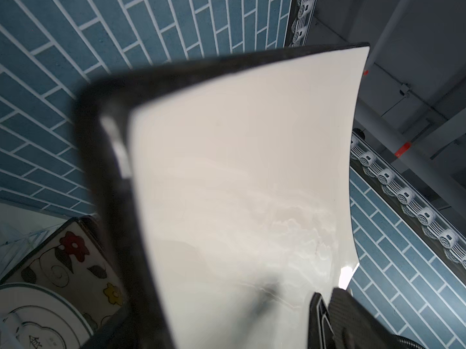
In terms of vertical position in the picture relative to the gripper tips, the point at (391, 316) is further down.
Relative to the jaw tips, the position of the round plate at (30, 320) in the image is lower.
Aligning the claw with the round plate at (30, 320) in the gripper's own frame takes 25.5cm left and 18.3cm down.
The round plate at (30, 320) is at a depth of 26.8cm.
